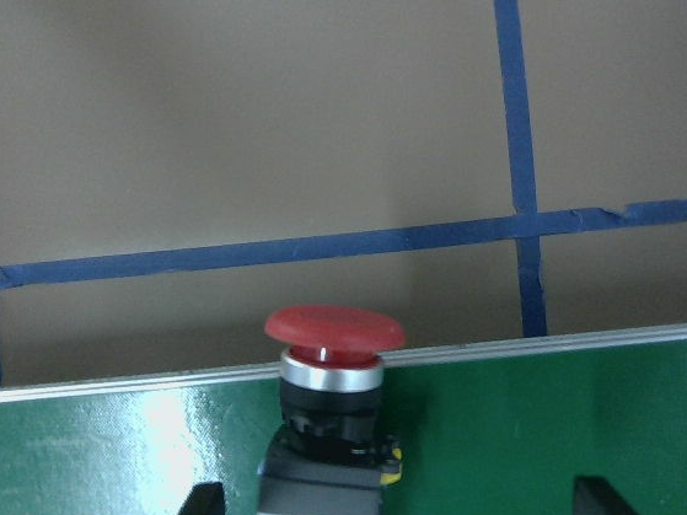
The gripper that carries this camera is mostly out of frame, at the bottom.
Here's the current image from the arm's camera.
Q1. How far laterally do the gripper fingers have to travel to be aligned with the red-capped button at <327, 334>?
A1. Best guess: 1.9 cm left.

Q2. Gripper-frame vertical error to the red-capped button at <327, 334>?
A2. It's 4.2 cm up in the gripper's frame.

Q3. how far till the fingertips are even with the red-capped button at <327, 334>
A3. The red-capped button at <327, 334>: 1.2 cm.

